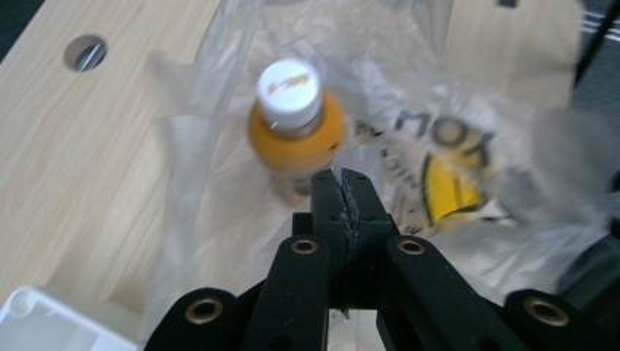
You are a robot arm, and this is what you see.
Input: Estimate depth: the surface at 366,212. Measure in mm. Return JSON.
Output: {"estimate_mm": 84}
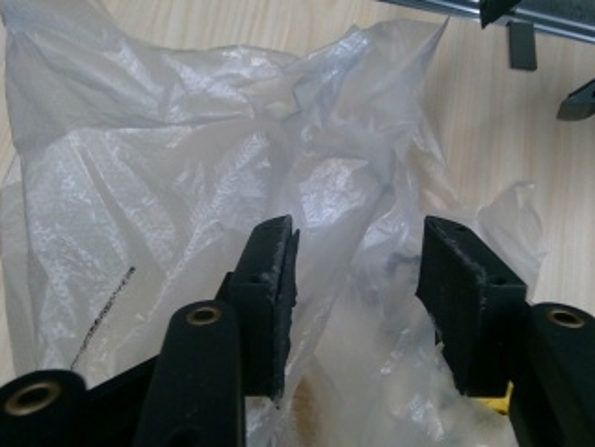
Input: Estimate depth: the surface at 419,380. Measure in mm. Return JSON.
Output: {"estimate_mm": 235}
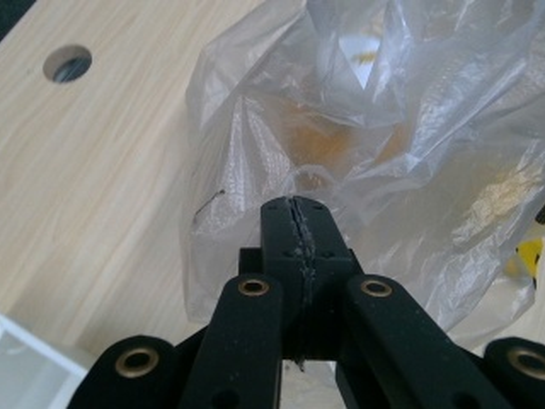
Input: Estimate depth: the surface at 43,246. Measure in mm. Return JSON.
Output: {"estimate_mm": 293}
